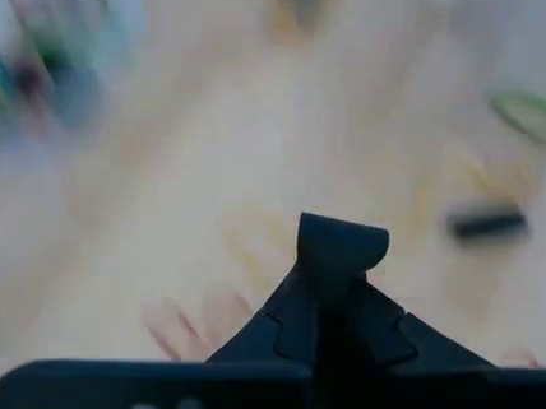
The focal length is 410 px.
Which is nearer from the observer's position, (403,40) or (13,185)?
(13,185)

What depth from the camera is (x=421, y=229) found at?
12.82 inches

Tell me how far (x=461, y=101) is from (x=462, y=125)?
0.02 m

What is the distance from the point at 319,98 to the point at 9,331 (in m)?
0.30

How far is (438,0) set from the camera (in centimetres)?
38.4

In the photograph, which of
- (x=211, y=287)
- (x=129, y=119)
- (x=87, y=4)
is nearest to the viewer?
(x=211, y=287)

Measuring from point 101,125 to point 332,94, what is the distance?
0.633 feet

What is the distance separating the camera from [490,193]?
13.28 inches

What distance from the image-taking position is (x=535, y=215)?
33.4 cm

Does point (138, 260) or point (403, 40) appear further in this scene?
point (403, 40)

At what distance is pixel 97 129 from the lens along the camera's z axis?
331 mm

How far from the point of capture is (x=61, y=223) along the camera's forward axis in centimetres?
31.0

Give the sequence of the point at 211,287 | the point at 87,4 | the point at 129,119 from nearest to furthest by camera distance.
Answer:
1. the point at 211,287
2. the point at 129,119
3. the point at 87,4

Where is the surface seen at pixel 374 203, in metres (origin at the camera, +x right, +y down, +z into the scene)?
(0.080, -0.001, 0.329)

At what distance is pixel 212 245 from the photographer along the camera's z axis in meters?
0.31

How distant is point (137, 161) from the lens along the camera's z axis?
1.070ft

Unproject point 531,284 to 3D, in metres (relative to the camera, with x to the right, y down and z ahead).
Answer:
(0.200, 0.062, 0.320)

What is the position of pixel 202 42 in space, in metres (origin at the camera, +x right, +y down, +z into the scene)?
(-0.062, -0.141, 0.358)

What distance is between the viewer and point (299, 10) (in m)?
0.37

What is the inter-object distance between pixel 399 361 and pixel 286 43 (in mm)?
346

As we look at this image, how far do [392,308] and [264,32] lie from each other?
0.34 metres

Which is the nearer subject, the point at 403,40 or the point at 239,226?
the point at 239,226

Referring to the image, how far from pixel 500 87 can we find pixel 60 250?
389 millimetres
